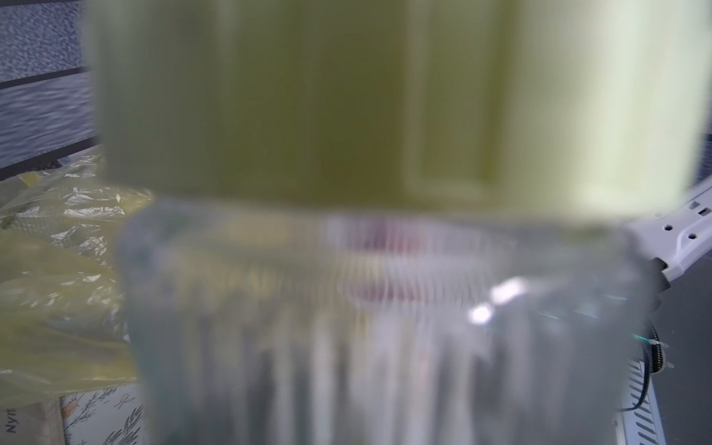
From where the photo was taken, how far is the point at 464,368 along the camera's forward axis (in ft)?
0.443

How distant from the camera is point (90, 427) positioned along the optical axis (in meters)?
0.313

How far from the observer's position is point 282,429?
12.1cm

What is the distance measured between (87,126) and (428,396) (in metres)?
0.624

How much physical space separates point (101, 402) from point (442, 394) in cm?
47.8

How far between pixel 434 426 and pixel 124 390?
1.424ft

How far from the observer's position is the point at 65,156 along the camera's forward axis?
0.410 metres

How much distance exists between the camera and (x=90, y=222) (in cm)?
20.5

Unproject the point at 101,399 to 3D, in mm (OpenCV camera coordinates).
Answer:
(-345, 223, 333)

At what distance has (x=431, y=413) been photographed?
12.5 cm

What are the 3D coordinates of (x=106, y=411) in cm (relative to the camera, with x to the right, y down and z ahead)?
(-33.0, 23.1, 32.5)

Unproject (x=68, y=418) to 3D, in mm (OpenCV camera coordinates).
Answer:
(-373, 236, 320)

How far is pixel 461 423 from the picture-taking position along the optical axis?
0.070 metres

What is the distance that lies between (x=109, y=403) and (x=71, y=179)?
0.971 ft

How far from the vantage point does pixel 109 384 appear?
0.407ft

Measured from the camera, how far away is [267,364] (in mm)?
126
